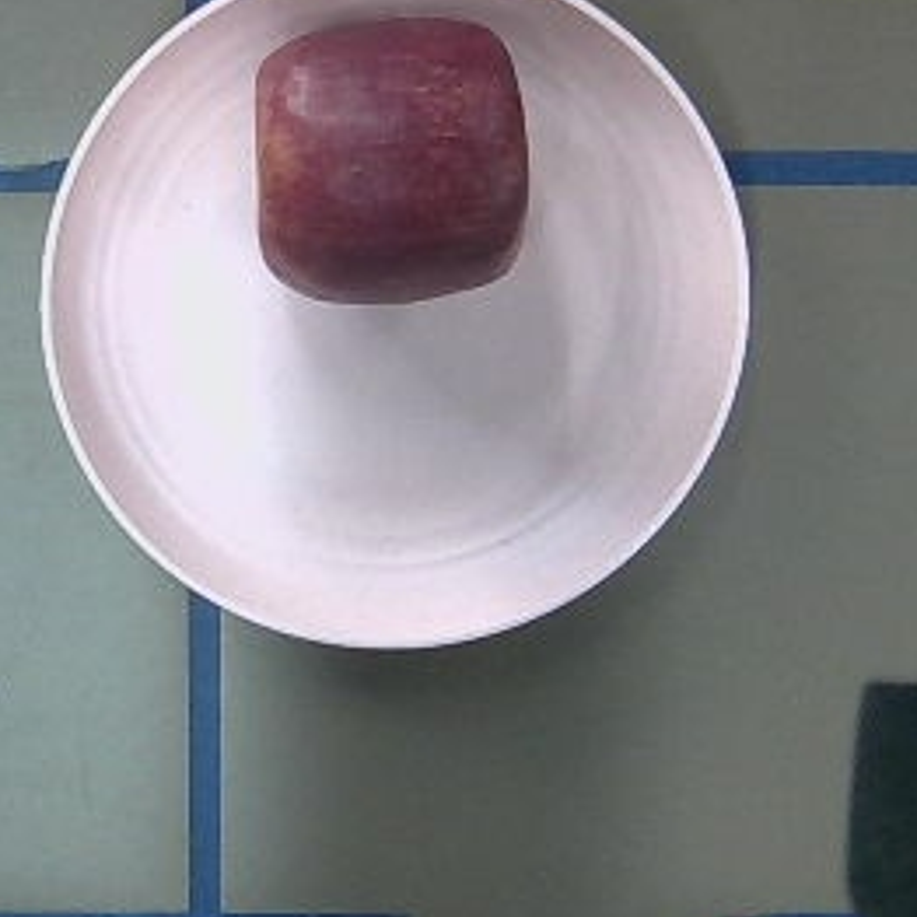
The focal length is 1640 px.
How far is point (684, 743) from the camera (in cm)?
50.3
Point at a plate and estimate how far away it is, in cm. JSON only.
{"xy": [386, 498], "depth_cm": 48.6}
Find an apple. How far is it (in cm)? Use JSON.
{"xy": [386, 159], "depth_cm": 39.5}
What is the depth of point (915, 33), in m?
0.47
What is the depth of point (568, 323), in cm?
47.8
